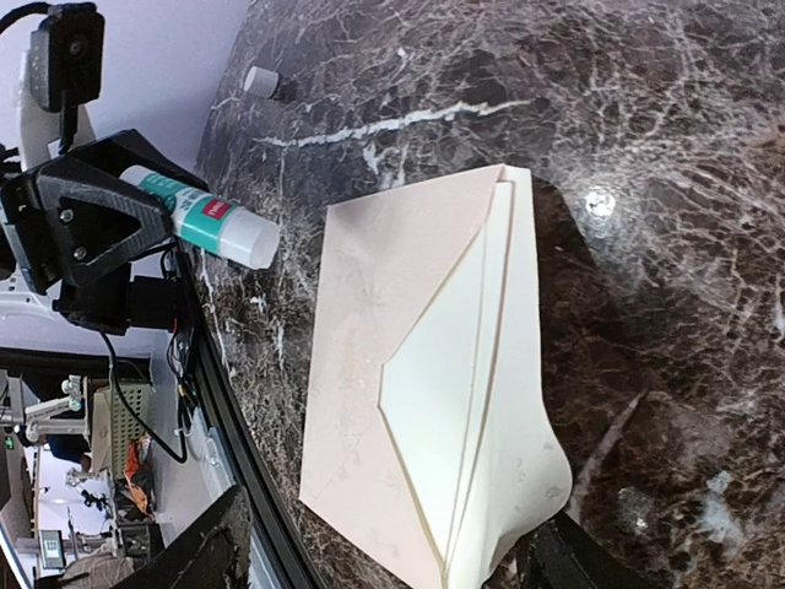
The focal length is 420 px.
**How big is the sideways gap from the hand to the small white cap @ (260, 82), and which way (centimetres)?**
Estimate: 10.1 centimetres to the left.

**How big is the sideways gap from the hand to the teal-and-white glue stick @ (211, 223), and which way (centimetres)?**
Estimate: 6.9 centimetres to the left.

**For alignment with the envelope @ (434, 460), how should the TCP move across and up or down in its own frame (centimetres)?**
Shift 1.8 centimetres to the right and 2.6 centimetres down.

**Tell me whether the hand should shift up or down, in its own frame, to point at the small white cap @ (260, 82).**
It's up in the gripper's frame.

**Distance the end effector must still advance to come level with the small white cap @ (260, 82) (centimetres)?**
About 29.1 centimetres.

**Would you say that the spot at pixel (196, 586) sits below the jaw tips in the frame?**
Yep.

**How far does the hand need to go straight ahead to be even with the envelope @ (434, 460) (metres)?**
Estimated 0.039 metres.

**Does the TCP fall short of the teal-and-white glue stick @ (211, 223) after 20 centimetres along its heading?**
nope

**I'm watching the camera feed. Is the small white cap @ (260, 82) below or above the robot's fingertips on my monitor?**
In the shot, the small white cap @ (260, 82) is above the robot's fingertips.

